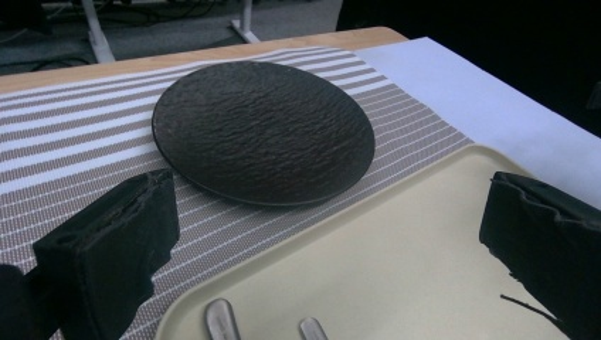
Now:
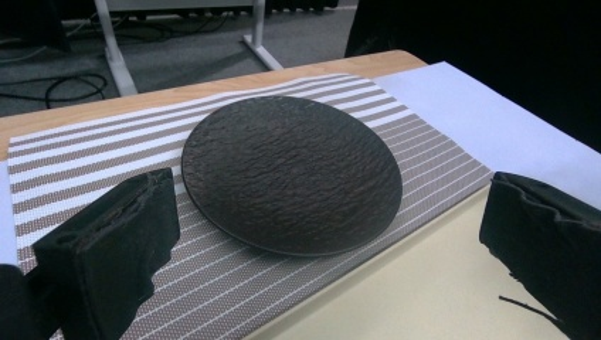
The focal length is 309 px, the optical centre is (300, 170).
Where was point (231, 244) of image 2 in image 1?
[205, 196]
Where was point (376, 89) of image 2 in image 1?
[356, 61]
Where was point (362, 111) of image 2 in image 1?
[340, 80]
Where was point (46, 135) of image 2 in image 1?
[14, 96]
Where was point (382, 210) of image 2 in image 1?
[353, 167]
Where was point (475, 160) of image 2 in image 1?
[451, 127]
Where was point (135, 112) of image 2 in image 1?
[109, 77]
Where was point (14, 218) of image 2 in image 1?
out of view
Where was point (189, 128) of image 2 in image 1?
[163, 91]
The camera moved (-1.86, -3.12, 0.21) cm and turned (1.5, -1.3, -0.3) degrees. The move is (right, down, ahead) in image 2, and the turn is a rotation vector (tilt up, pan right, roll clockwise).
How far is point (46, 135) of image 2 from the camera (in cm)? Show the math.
Match in image 1: (14, 96)
Lens distortion: small
Corrected for the turn = (14, 96) rotated by (-1.5, 1.3, 0.3) degrees = (29, 104)
Disparity in y = 104 - 135 = -31 px
Pixels from centre = 104 - 170 = -66 px
Depth = (focal length × move down - pixels from centre × move ahead) / disparity = (309 × (-3.12) - (-66) × 0.21) / (-31) = (-964.08 - (-13.86)) / (-31) = -950.22 / (-31) = 30.7 cm
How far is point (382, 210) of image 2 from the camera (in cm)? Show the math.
Match in image 1: (353, 167)
Lens distortion: small
Corrected for the turn = (353, 167) rotated by (-1.5, 1.3, 0.3) degrees = (360, 175)
Disparity in y = 175 - 210 = -35 px
Pixels from centre = 175 - 170 = 5 px
Depth = (focal length × move down - pixels from centre × move ahead) / disparity = (309 × (-3.12) - 5 × 0.21) / (-35) = (-964.08 - 1.05) / (-35) = -965.13 / (-35) = 27.6 cm
